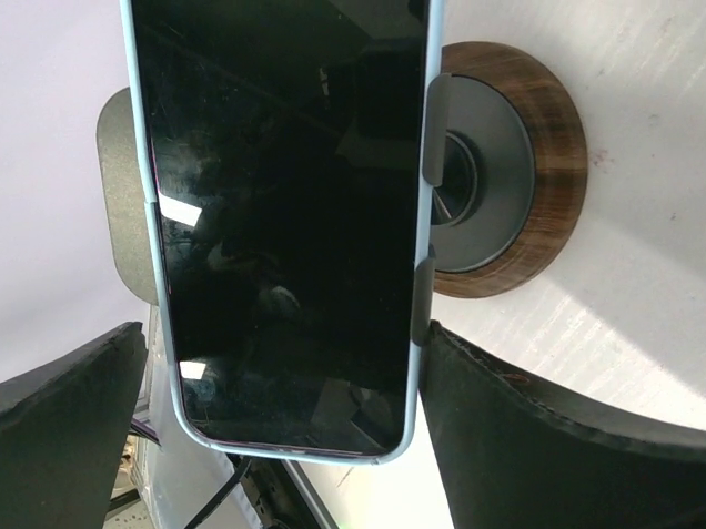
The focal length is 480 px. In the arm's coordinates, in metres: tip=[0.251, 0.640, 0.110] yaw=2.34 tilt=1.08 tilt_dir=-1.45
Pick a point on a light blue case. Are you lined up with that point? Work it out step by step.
Light blue case: pixel (161, 291)
Spot straight below the gripper: (282, 327)
Gap right in the picture ≈ -0.013 m
Gap up in the picture ≈ 0.015 m
Picture right, in the arm's axes = (cos(yaw), sin(yaw)) = (cos(2.34), sin(2.34)) = (-0.696, 0.718)
Picture up, in the arm's axes = (-sin(yaw), cos(yaw)) = (-0.718, -0.696)
Move = gap right × picture right + gap up × picture up = -0.013 × (-0.696, 0.718) + 0.015 × (-0.718, -0.696) = (-0.002, -0.020) m
Target = tip + move = (0.251, 0.640) + (-0.002, -0.020) = (0.249, 0.620) m
Length of the move = √((-0.002)² + (-0.020)²) = 0.02010 m
Lined up (within 0.02 m)? 0.02010 ≥ 0.02, so no
